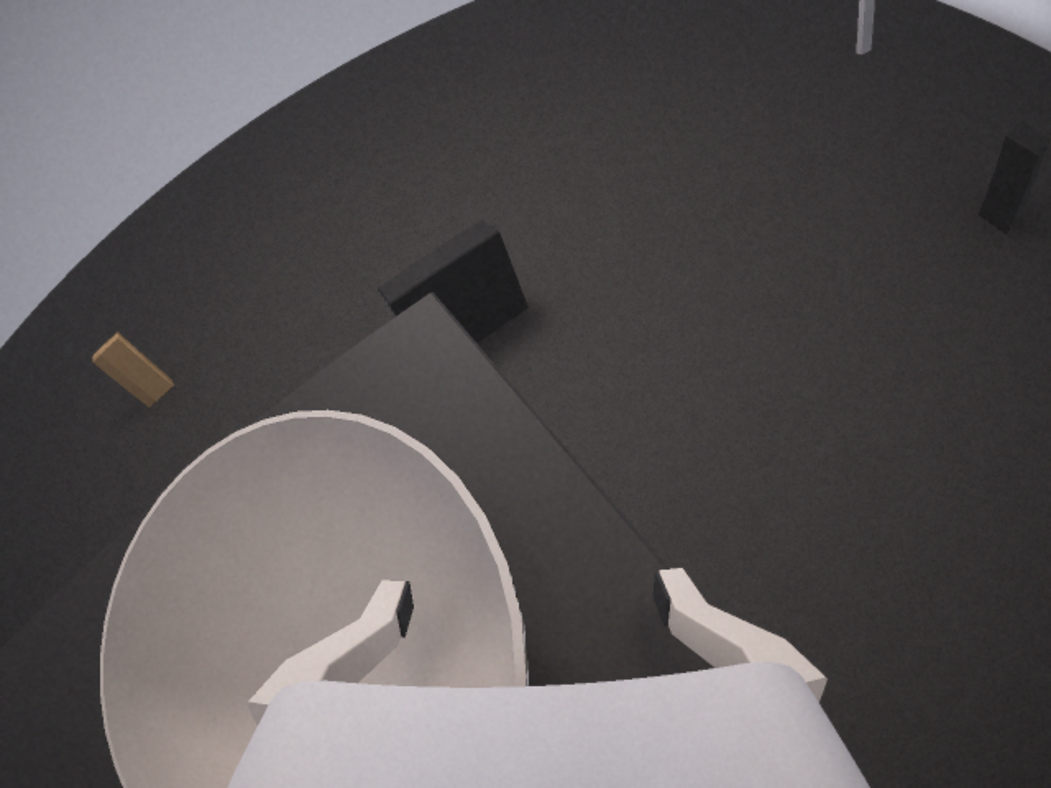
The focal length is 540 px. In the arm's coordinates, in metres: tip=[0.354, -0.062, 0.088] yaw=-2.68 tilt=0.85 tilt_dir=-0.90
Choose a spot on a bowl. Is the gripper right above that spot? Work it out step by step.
Bowl: pixel (289, 581)
Going straight down, the gripper lands at: (562, 616)
Offset right in the picture ≈ -0.132 m
Offset up in the picture ≈ 0.019 m
Picture right, in the arm's axes = (cos(yaw), sin(yaw)) = (cos(-2.68), sin(-2.68)) = (-0.895, -0.445)
Picture up, in the arm's axes = (-sin(yaw), cos(yaw)) = (0.445, -0.895)
Move = offset right * picture right + offset up * picture up = -0.132 * (-0.895, -0.445) + 0.019 * (0.445, -0.895) = (0.127, 0.042) m
Goal = tip + move = (0.354, -0.062) + (0.127, 0.042) = (0.481, -0.020) m
Distance to move = sqrt(0.127^2 + 0.042^2) = 0.134 m
Lined up (within 0.02 m)? 0.134 >= 0.02, so no
